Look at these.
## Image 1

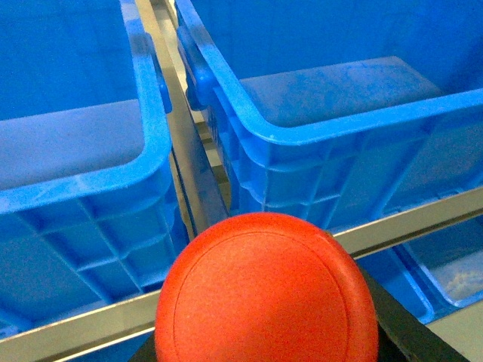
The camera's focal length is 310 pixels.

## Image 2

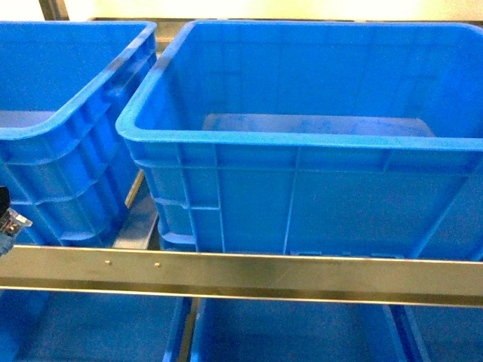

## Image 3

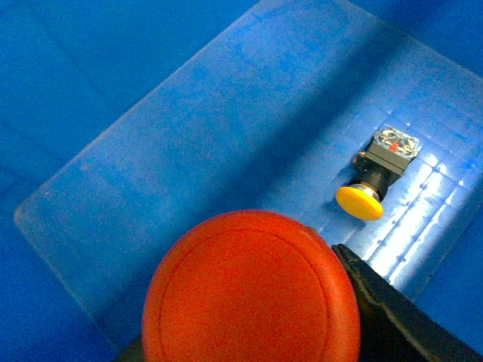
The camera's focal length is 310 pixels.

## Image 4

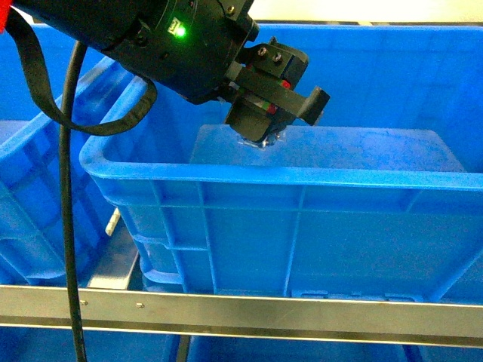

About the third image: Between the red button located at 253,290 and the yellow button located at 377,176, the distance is 0.211 meters.
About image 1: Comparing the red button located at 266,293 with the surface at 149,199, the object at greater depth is the surface at 149,199.
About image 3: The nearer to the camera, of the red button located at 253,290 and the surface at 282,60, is the red button located at 253,290.
